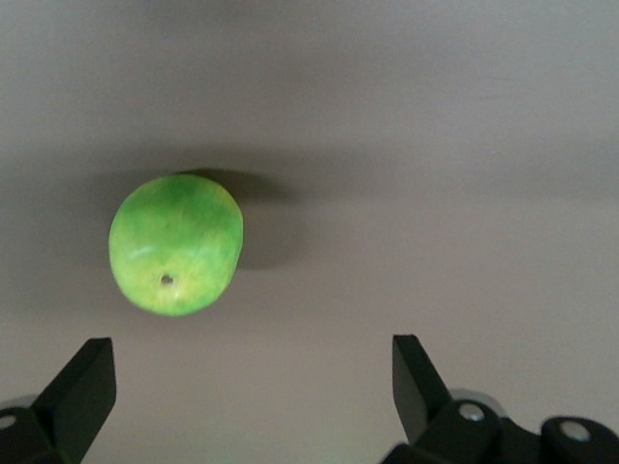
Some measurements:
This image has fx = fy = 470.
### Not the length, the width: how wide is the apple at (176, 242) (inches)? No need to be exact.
3in.

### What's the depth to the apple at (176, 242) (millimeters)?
258mm.

